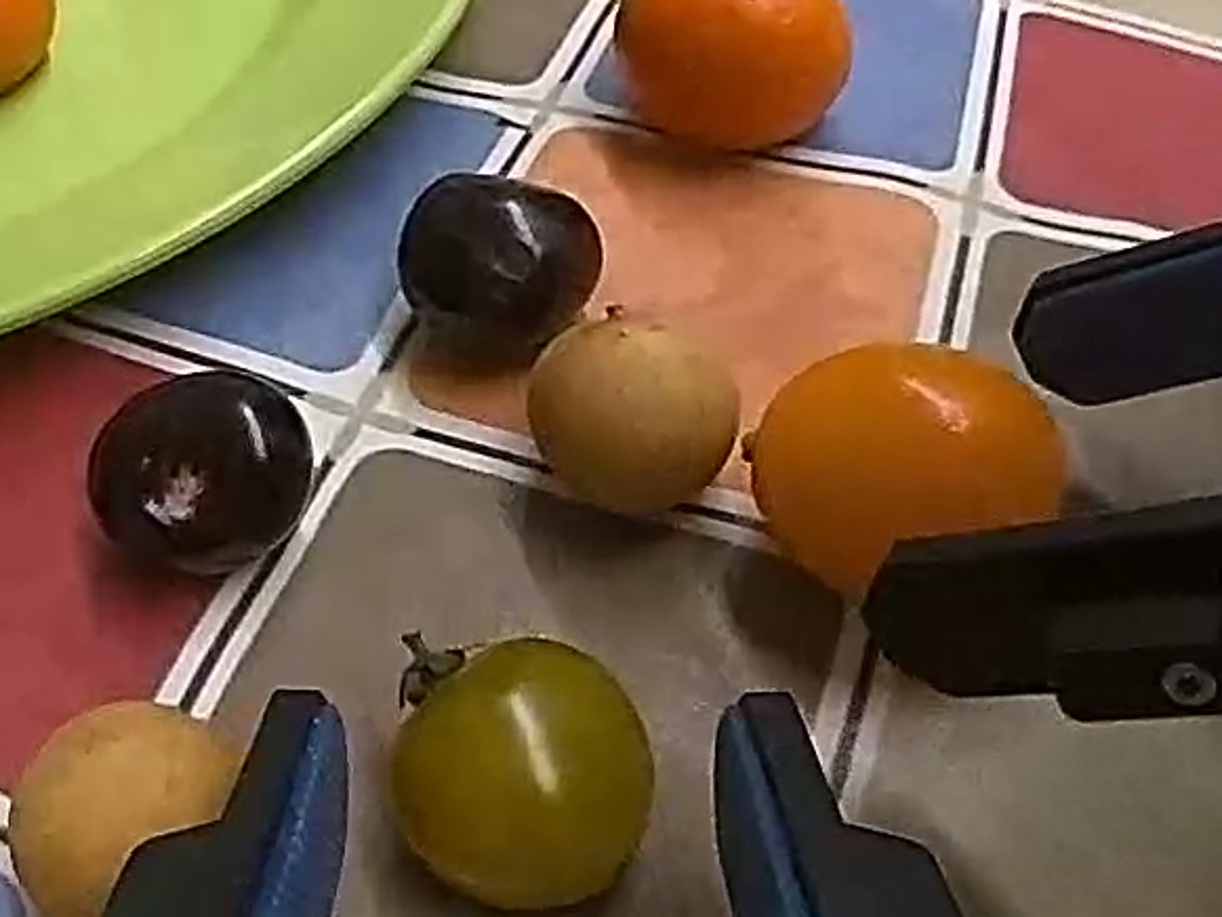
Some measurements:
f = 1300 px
**Question:** Considering only width, is the green tomato seen at x=524, y=768 too wide to pass between fingers opened to 1 centimeter? (yes/no)
**Answer:** Yes.

**Question:** Where the green tomato seen at x=524, y=768 currently is, that's where the larger orange seen at x=876, y=444 should go; what's the move in the camera's left/right, up/down and forward/back directions? A rough figure will do.
**Answer:** Left: 4 centimeters / down: 3 centimeters / back: 2 centimeters.

